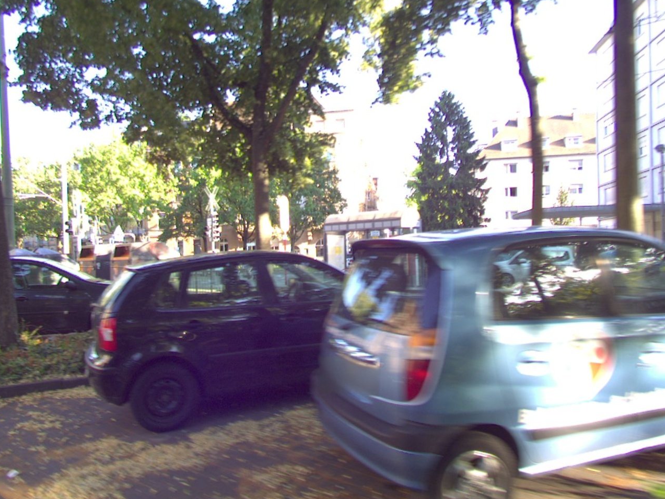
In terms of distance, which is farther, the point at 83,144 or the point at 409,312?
the point at 83,144

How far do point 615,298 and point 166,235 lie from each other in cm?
5948

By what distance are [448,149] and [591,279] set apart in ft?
145

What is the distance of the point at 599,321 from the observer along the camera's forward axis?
9.49 feet

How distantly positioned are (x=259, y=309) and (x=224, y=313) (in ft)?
3.22

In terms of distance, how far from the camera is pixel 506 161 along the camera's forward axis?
64.5 meters

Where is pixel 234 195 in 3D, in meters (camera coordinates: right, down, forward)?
(-10.01, -5.36, 52.52)

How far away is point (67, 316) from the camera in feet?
27.4

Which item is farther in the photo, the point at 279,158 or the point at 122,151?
the point at 122,151

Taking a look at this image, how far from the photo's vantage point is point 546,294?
2.98 meters

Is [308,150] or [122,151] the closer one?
[308,150]

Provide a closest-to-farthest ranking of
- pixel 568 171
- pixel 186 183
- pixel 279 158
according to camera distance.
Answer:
pixel 279 158, pixel 186 183, pixel 568 171

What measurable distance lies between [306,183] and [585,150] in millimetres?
61242

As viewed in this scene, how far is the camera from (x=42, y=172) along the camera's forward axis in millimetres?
61178

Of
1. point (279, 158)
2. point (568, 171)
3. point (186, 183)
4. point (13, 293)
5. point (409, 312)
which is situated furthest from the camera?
point (568, 171)

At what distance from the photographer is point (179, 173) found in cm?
5778

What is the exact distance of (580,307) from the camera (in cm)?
309

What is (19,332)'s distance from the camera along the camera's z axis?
22.8 ft

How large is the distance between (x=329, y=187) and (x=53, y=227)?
88.5ft

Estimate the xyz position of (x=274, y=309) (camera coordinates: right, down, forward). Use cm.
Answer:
(-53, 53, 467)

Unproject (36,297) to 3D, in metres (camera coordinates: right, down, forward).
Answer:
(-4.78, 0.74, 8.14)

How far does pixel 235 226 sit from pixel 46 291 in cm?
4959

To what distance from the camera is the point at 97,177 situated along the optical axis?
137 ft
